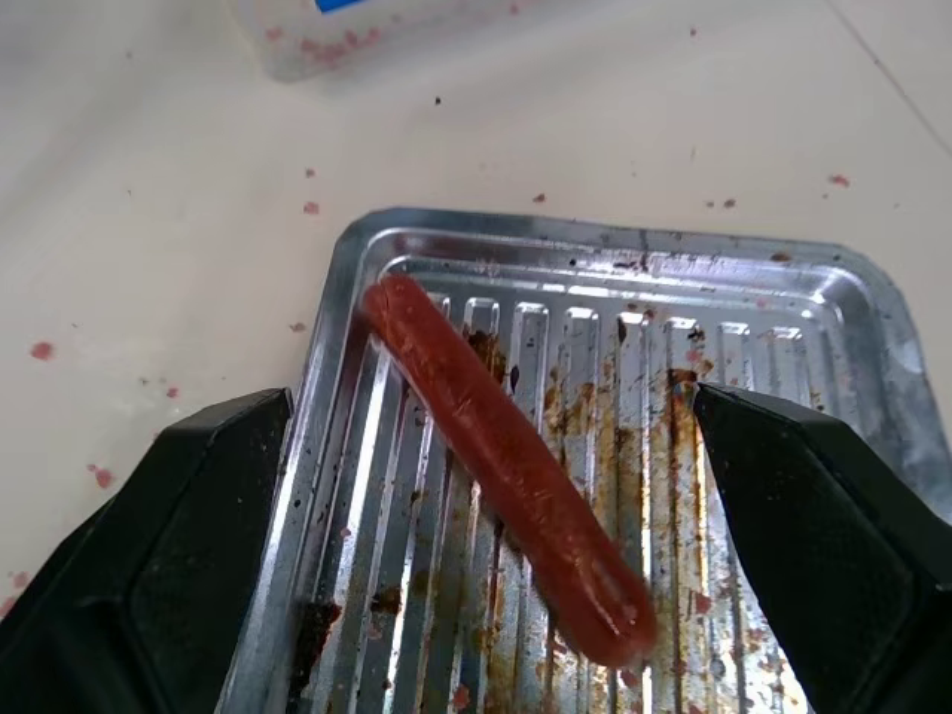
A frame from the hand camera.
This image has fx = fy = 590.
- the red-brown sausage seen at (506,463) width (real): 17 mm
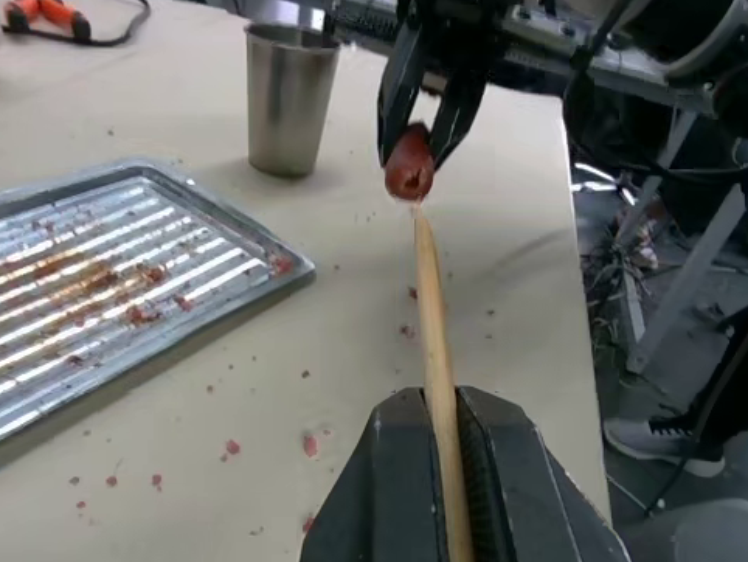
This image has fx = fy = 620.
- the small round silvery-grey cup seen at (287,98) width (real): 54 mm
